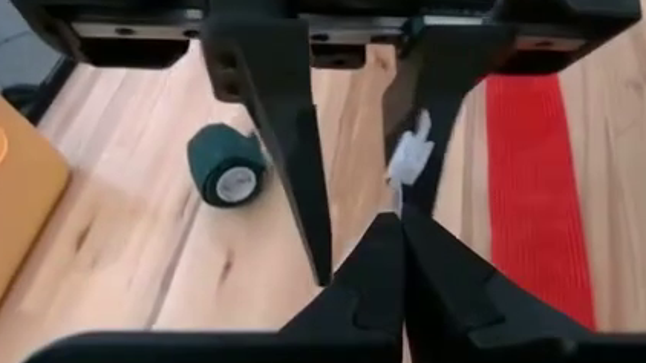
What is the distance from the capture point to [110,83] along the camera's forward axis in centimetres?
64.6

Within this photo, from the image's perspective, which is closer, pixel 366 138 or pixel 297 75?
pixel 297 75

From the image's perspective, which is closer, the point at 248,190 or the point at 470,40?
the point at 470,40

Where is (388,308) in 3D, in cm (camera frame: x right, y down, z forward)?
(0.8, 1.6, 6.4)

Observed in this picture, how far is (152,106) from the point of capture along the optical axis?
56.1 cm

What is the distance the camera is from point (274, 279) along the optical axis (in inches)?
13.54

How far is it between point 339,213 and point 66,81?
553mm

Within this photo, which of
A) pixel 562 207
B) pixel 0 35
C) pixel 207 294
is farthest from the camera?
pixel 0 35

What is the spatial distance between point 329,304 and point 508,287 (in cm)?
2.6

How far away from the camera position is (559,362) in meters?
0.039

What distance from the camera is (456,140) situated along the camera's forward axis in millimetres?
334

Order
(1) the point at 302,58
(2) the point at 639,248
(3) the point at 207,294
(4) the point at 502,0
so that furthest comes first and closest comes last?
(3) the point at 207,294 → (2) the point at 639,248 → (4) the point at 502,0 → (1) the point at 302,58

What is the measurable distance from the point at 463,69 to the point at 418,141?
2.6cm

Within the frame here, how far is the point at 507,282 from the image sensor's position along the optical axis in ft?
0.234

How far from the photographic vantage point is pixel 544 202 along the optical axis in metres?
0.279

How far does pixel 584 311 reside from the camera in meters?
0.239

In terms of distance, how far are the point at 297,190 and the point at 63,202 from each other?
473 millimetres

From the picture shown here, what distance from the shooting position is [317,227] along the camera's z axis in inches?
5.61

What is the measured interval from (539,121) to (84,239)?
40.7cm

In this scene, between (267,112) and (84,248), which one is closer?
(267,112)

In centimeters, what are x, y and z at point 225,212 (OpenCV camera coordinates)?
(-7.7, 2.4, 40.5)

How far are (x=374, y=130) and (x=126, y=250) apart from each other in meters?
0.237

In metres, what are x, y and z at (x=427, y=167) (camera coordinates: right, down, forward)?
(0.031, -0.004, 0.147)
